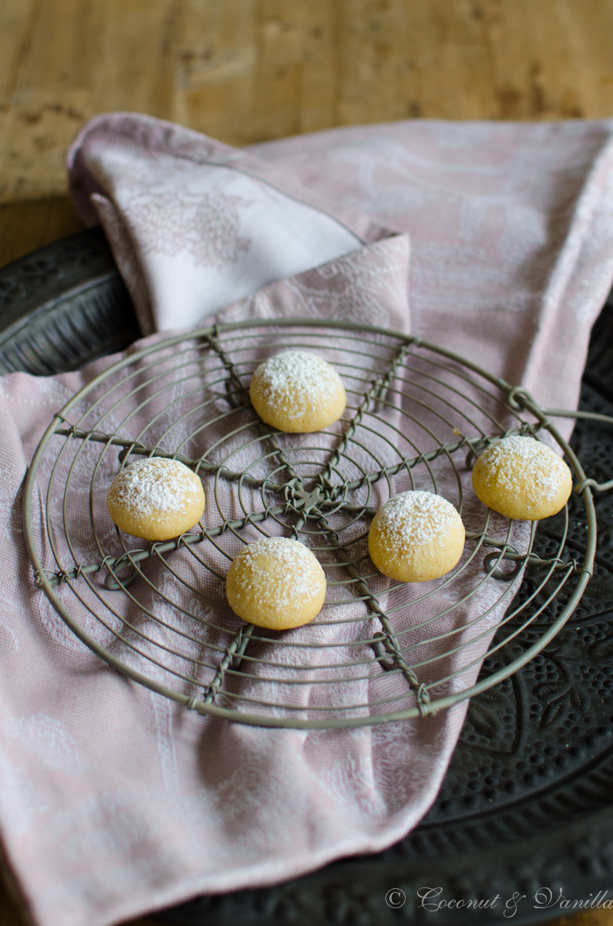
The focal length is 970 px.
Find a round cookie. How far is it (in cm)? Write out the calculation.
Position in the image: (276, 584)
Endpoints: (228, 577), (325, 591)
Apparent span = √((325 − 228)² + (591 − 577)²) = 98 px
Actual span ≈ 3.8 cm
Distance = focal length × actual span ÷ apparent span = 970 × 3.8 ÷ 98 = 37.6 cm
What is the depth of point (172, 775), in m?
0.358
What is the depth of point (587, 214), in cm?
54.8
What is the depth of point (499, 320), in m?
0.517
